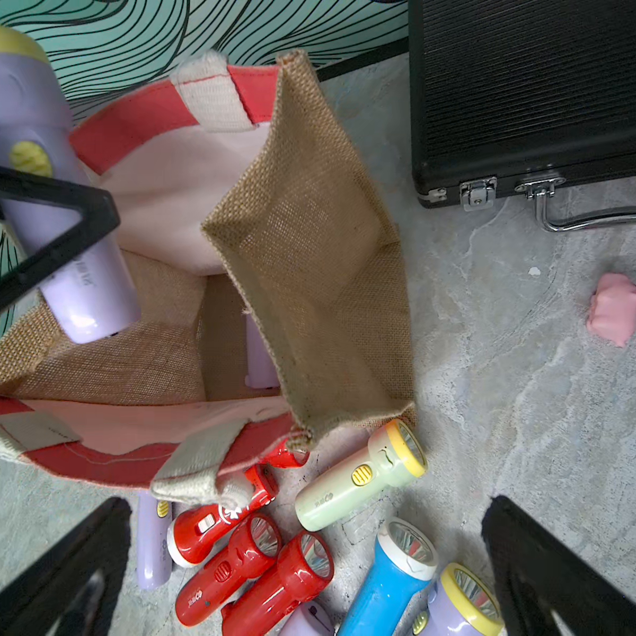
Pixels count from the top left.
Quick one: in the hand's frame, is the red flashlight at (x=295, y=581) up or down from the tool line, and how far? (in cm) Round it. The gripper should go 24 centimetres down.
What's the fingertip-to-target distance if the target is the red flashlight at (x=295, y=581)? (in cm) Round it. About 27 centimetres from the red flashlight at (x=295, y=581).
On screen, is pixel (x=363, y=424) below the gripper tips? No.
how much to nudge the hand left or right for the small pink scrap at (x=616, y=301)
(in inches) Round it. My estimate is 9 inches right.
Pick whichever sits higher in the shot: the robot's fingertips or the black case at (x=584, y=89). In the shot, the black case at (x=584, y=89) appears higher than the robot's fingertips.
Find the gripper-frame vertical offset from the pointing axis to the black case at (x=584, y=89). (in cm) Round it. Go 11 centimetres up.
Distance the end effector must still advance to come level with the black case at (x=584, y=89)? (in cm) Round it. The black case at (x=584, y=89) is 25 centimetres ahead.
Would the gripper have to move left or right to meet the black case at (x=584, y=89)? Right, as far as I can tell.
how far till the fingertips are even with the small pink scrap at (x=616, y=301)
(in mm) Something like 175 millimetres.
